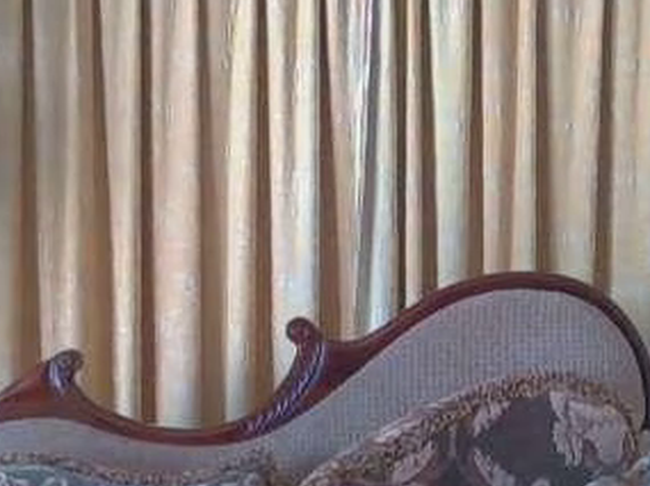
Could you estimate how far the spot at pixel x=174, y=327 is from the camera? roughly 2.63 metres
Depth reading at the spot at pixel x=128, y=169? roughly 2.67 metres
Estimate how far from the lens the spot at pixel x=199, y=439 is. roughly 2.05 metres
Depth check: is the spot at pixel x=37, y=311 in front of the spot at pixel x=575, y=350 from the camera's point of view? no
